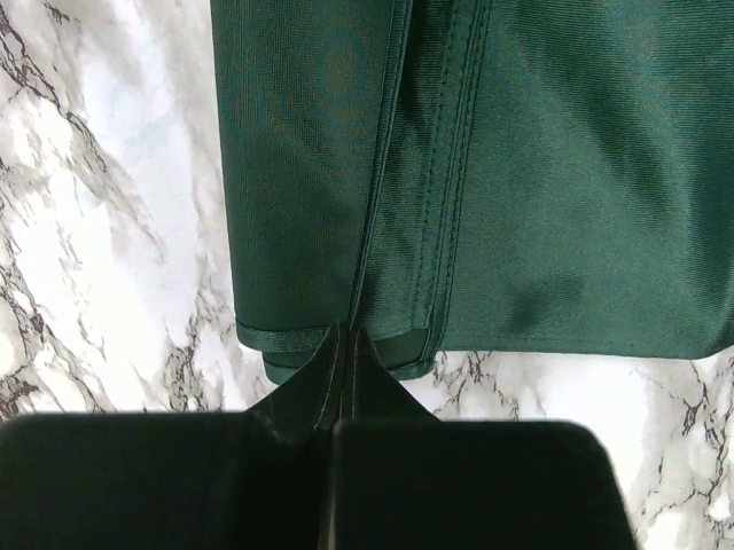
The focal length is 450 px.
* **camera range to the napkin at x=482, y=172:** 15.5cm
* **spatial distance the napkin at x=482, y=172 to point x=94, y=76:** 13.3cm
* **distance camera to point x=616, y=79:** 14.2cm
* **Euclidean point x=520, y=154–point x=189, y=135:** 11.2cm
